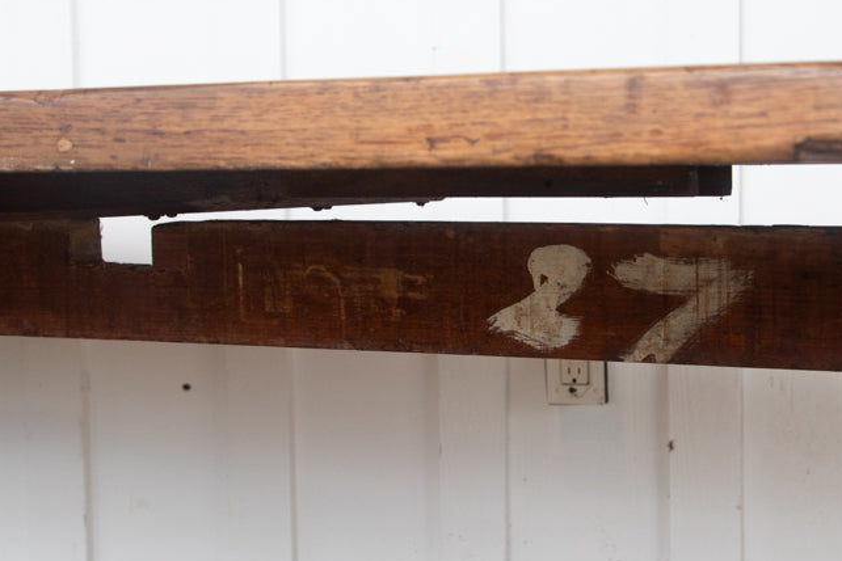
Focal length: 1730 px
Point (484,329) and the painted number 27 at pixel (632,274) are 0.12 m apart.
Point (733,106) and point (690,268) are 0.32 m apart.
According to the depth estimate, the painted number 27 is 1.27 m from the camera.
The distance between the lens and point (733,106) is 0.95 m.
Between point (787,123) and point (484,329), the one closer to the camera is point (787,123).
